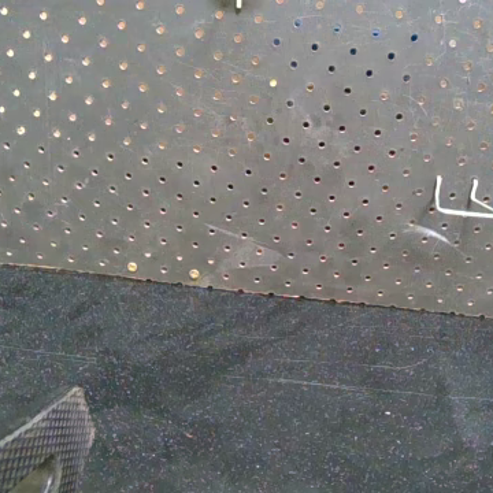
Does the straight-line distance between the gripper's fingertips and the pegboard seen at column 191, row 143 exceed 20 centimeters? Answer: Yep.
Horizontally in the image, which side of the U-shaped hook seen at column 492, row 214 is the gripper on? Answer: left
